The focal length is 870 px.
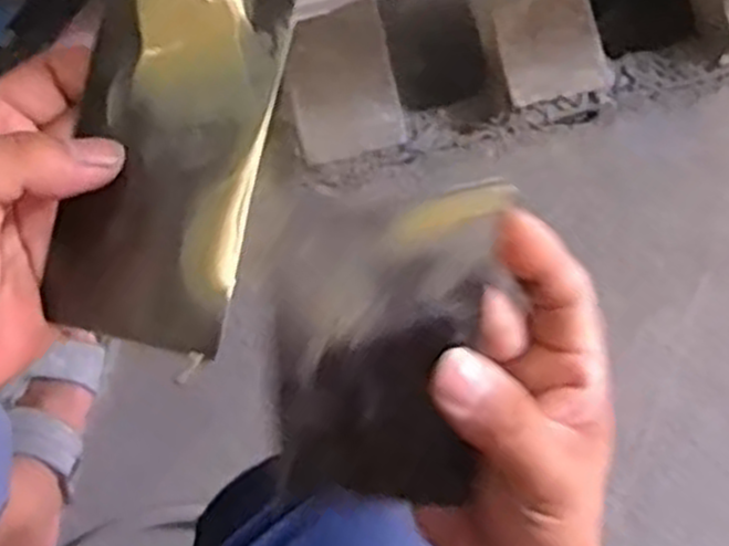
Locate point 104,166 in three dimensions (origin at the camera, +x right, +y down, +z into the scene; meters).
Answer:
(-0.080, -0.033, 0.264)

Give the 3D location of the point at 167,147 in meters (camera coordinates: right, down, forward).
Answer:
(-0.061, -0.039, 0.267)

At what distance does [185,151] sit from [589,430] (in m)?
0.169

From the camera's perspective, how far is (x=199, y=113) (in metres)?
0.264

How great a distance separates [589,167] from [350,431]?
23.88 inches

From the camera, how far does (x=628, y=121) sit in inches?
34.04

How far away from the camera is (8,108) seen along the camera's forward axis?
27.8 centimetres

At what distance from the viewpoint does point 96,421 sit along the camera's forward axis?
0.805 metres

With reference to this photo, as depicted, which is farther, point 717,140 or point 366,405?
point 717,140

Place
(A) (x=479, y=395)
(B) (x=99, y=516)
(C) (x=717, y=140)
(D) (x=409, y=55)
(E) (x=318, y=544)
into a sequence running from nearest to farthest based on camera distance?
(A) (x=479, y=395)
(E) (x=318, y=544)
(B) (x=99, y=516)
(C) (x=717, y=140)
(D) (x=409, y=55)

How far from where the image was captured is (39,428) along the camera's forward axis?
2.307 feet

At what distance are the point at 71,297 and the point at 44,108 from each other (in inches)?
2.57

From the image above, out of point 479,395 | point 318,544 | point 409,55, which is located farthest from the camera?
point 409,55

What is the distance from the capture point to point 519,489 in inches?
11.39

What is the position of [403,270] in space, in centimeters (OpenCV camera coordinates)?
(1.2, -0.1, 27.1)

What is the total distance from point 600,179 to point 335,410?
611mm

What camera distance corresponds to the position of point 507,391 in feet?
0.940

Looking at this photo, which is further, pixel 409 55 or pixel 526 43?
pixel 409 55

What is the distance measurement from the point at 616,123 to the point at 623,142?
0.069 feet

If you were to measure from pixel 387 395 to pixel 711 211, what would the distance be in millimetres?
635

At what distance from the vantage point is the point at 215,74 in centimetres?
26.4

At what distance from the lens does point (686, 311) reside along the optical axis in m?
0.834

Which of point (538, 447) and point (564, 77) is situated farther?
point (564, 77)
